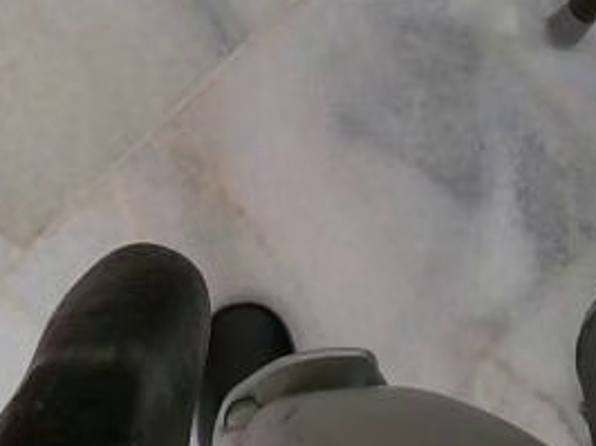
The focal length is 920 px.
(1) What's the depth of the point at (413, 337) in this frame?
Solution: About 0.63 metres
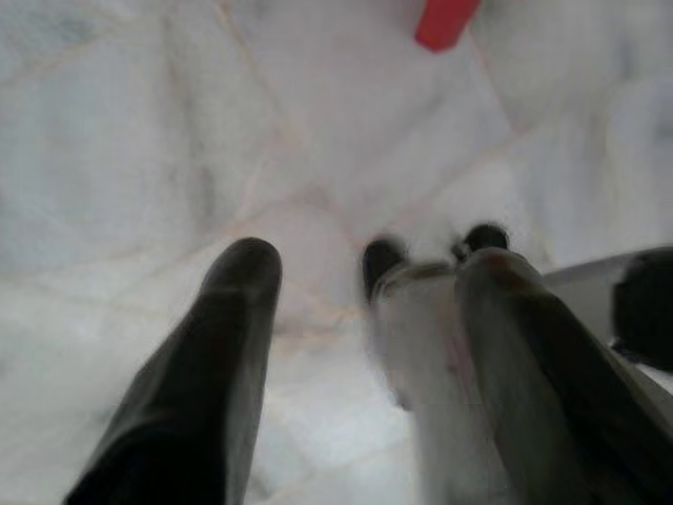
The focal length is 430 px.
(2) What's the depth of the point at (273, 63) in this frame?
Solution: About 0.58 metres
